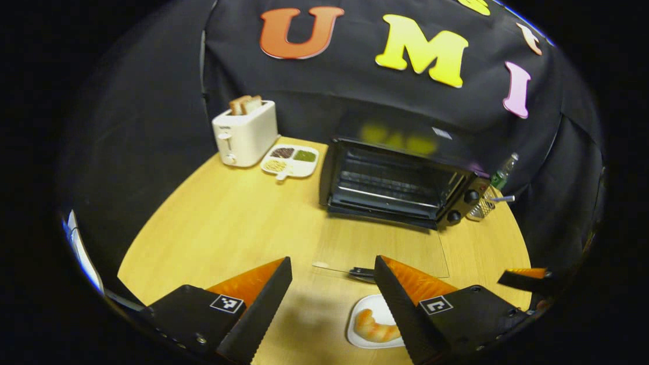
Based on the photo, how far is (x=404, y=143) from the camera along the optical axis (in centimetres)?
31.5

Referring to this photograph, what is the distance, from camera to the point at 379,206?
15.53 inches

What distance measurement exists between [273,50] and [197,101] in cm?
38.0

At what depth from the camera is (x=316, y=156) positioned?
56.8 cm

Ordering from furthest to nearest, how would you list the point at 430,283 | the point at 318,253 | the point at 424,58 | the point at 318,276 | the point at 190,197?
the point at 424,58
the point at 190,197
the point at 318,253
the point at 318,276
the point at 430,283

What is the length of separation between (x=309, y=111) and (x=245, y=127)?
0.31 metres

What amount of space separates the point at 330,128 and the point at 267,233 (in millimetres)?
505

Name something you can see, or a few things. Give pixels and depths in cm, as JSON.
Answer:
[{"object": "open electric oven", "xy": [398, 187], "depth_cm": 43.4}, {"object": "wooden table", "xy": [212, 225], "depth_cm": 33.7}, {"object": "toaster", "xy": [246, 133], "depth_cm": 42.7}]

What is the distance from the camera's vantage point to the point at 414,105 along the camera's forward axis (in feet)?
1.86

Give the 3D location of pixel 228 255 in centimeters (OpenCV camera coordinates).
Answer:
(-18.6, 15.5, 29.3)

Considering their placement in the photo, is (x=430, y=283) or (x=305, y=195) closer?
(x=430, y=283)

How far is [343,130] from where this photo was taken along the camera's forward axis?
0.32 metres

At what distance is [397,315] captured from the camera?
7.9cm

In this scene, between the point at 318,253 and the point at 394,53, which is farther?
the point at 394,53

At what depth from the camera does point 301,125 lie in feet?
2.27

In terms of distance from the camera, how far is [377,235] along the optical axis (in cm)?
37.6

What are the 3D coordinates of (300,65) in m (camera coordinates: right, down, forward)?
(-0.097, -0.473, 0.540)

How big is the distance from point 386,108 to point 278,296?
2.248 feet
